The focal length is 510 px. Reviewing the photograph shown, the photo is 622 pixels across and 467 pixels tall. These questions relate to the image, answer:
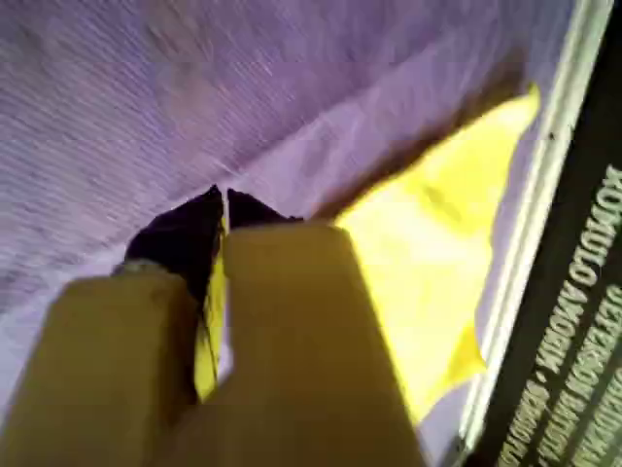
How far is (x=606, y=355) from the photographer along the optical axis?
0.614 meters

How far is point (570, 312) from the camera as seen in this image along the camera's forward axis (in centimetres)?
61.8

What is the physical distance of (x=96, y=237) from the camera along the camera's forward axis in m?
0.120

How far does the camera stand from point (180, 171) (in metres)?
0.133

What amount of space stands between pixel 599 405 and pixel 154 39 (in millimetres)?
738

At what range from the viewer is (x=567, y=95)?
45.5cm

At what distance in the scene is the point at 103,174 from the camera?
0.384ft

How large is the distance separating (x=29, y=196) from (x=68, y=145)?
0.045 ft

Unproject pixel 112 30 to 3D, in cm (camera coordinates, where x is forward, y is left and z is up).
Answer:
(10.6, 3.7, 4.4)

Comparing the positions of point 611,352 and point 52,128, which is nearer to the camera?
point 52,128

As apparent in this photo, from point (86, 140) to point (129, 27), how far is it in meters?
0.026

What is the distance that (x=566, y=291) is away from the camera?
0.608 metres

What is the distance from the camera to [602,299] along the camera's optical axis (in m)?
0.583

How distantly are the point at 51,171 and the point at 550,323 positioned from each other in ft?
2.187

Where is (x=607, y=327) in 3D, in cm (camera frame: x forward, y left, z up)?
(59.5, -37.4, -10.1)

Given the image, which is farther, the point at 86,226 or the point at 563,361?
the point at 563,361

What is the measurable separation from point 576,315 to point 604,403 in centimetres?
13.3

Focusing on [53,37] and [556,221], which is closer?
[53,37]

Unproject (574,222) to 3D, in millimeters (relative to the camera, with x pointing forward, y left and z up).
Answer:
(562, -316, 21)

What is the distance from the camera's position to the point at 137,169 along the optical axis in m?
0.123
